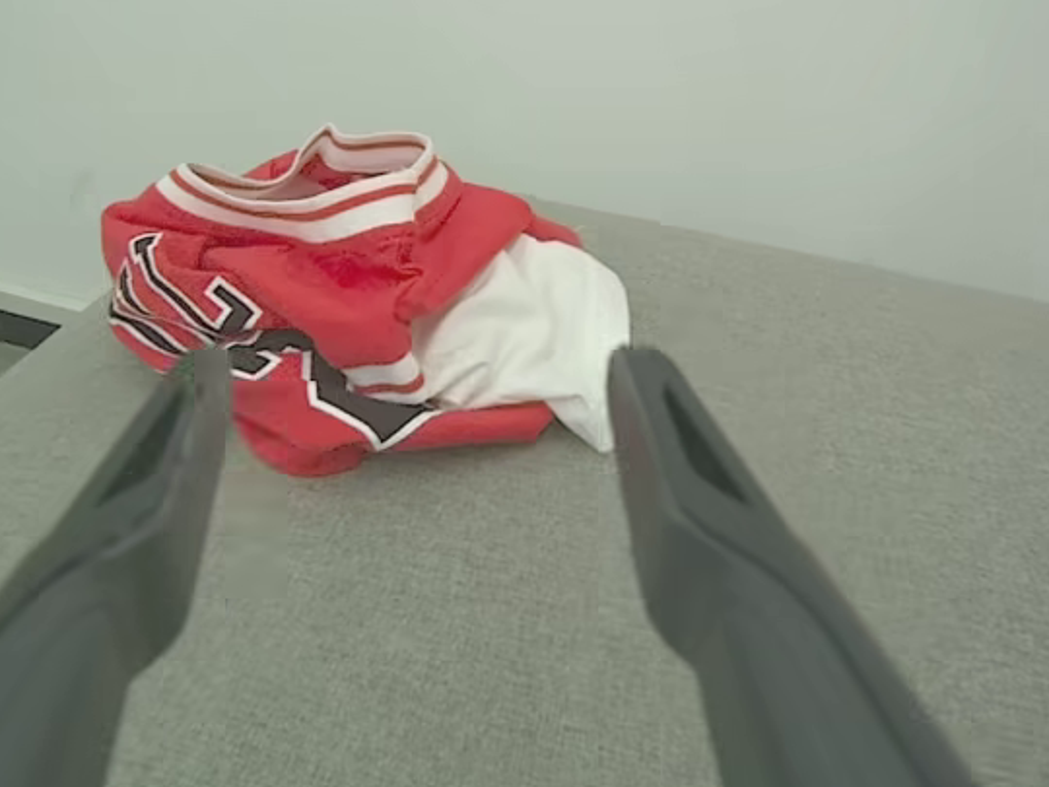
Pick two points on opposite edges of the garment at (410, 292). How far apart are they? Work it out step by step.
Real size ≈ 19.0 cm
Edges: (109, 318), (614, 276)
Size in pixels = √((614 − 109)² + (318 − 276)²) = 507 px
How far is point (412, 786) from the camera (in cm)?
21.9
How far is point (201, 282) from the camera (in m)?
0.322
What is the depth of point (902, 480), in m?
0.310
